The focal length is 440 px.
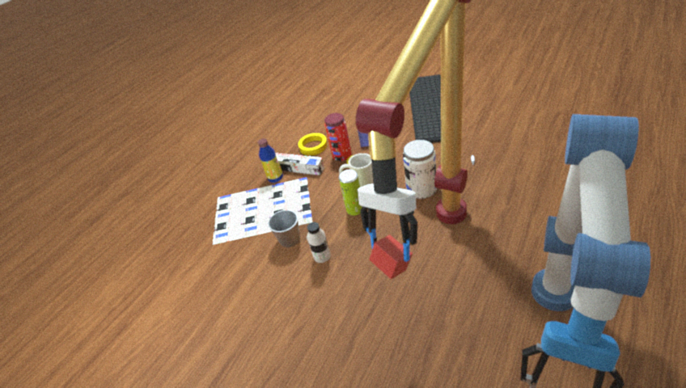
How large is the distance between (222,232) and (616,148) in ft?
3.429

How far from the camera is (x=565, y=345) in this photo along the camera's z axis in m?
0.624

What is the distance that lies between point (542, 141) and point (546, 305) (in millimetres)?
613

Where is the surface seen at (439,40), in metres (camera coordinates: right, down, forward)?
(0.439, -0.697, 2.012)

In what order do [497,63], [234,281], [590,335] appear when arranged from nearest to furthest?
1. [590,335]
2. [234,281]
3. [497,63]

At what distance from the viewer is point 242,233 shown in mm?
1303

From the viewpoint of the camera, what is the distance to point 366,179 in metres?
1.293

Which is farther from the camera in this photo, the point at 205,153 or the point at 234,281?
the point at 205,153

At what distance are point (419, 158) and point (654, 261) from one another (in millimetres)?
586

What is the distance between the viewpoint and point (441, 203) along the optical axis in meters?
1.204

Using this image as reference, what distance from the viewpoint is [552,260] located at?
893 mm

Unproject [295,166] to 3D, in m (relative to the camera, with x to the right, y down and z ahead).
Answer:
(-0.156, -0.089, 1.456)

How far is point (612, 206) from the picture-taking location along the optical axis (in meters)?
0.576

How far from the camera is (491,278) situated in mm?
1043

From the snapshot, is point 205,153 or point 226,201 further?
point 205,153

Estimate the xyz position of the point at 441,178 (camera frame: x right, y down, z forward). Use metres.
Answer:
(0.247, -0.040, 1.110)

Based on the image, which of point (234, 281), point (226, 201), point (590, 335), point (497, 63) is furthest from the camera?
point (497, 63)

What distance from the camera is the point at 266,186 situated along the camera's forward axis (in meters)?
1.447

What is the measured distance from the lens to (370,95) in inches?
69.20

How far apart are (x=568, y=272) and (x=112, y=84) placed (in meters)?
2.285

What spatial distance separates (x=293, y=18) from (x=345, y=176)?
5.493ft

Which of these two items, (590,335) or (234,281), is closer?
(590,335)

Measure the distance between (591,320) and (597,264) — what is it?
0.092 m
